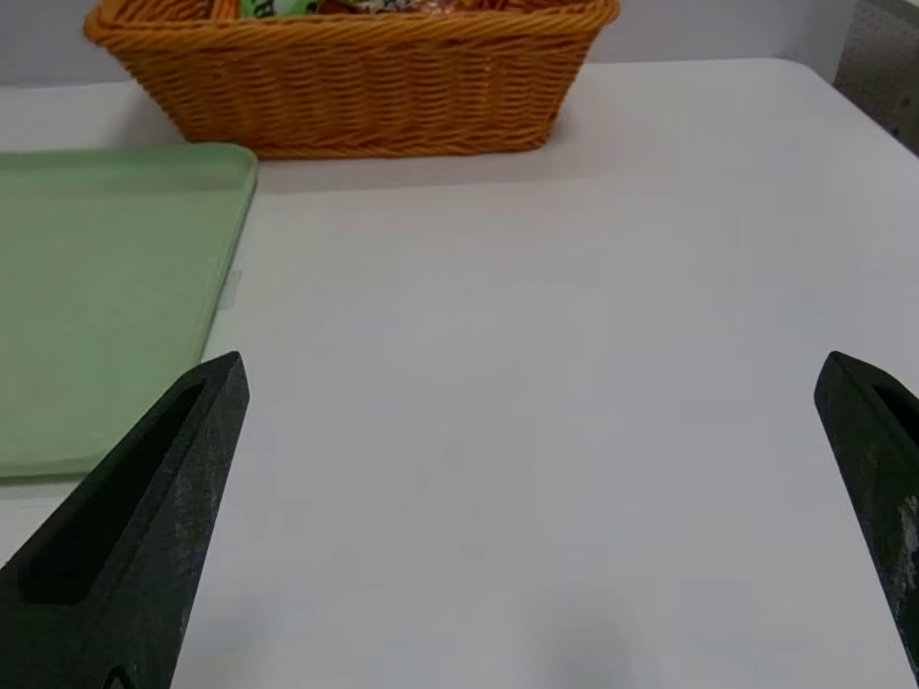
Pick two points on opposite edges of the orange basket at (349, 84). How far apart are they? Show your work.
Physical size: about 24.3 cm
Edges: (131, 74), (575, 74)
Size in the image = 575 - 131 = 444 px
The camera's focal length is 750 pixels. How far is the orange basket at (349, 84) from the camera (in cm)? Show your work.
Depth = focal length * physical size / size in the image = 750 * 24.3 / 444 = 41.0 cm
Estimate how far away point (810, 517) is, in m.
0.244
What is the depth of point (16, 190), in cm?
42.4
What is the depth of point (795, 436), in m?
0.272
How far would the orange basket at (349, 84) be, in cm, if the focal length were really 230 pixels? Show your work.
Depth = focal length * physical size / size in the image = 230 * 24.3 / 444 = 12.6 cm
